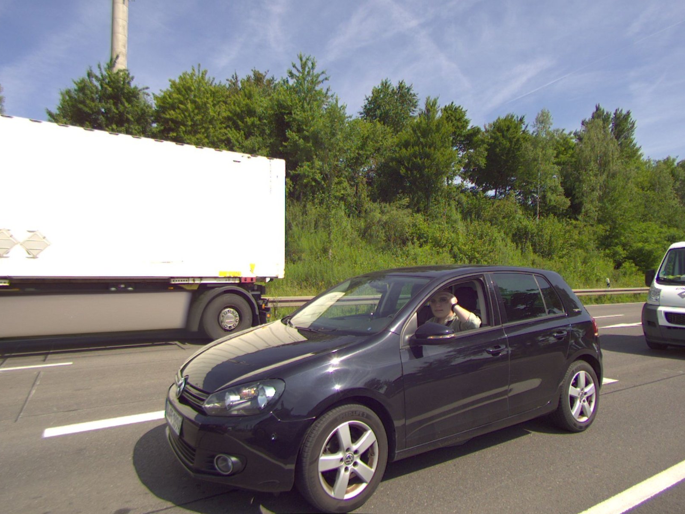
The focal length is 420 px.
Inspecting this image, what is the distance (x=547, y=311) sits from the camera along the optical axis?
388cm

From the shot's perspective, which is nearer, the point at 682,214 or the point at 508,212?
the point at 508,212

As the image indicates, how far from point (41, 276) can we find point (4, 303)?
726mm

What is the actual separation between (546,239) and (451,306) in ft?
117

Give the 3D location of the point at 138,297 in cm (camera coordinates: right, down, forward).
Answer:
(-408, 79, 830)

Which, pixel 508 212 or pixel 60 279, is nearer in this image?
pixel 60 279

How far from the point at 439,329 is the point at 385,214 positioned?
2287cm

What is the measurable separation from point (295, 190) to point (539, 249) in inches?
1192

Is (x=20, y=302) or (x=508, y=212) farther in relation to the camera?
(x=508, y=212)

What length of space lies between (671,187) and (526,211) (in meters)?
28.5

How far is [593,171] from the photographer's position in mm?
42218

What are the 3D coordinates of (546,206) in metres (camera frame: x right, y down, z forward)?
(20.95, -4.96, 44.16)

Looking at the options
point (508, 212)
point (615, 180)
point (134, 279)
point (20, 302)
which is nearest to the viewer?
point (20, 302)

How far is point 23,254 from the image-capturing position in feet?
22.7

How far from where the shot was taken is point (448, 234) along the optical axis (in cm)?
2966

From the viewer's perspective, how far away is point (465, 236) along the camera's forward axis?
95.8 feet

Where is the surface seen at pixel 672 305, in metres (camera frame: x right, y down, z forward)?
(5.92, 0.83, 7.79)

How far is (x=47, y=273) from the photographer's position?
717cm

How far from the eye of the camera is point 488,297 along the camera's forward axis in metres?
3.41

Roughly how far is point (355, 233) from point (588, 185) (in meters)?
28.3

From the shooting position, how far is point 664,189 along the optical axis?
51.4 metres

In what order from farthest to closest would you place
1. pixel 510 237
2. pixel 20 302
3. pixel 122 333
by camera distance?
pixel 510 237
pixel 122 333
pixel 20 302

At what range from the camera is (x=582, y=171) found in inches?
1559
